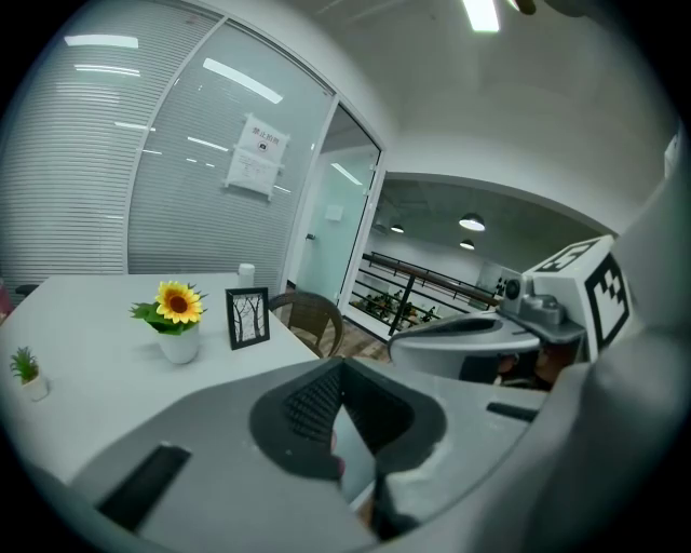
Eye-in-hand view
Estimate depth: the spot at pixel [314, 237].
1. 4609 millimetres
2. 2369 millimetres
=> 2
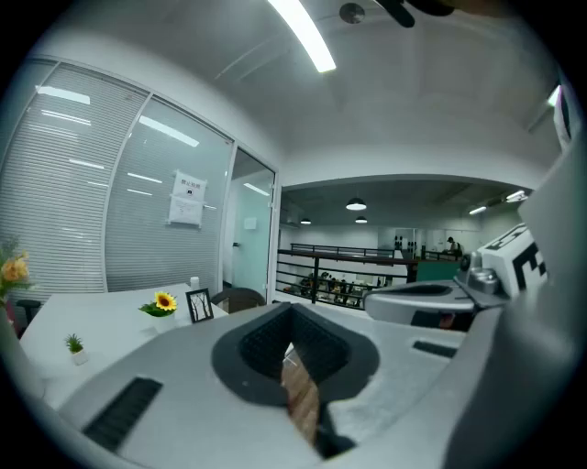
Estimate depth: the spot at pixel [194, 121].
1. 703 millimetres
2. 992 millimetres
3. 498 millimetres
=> 2
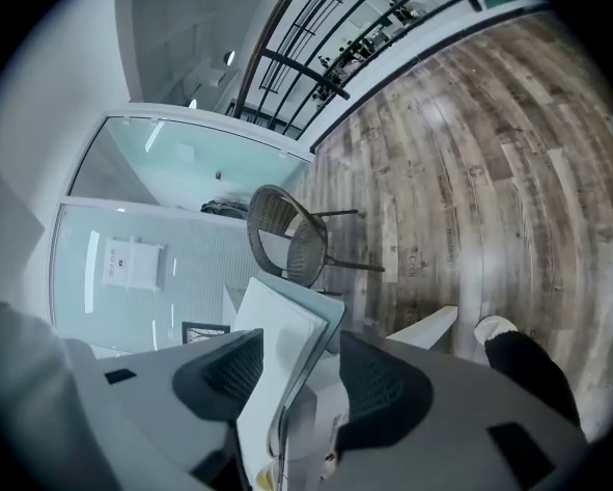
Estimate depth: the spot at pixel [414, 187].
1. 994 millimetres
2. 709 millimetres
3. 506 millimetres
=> 2
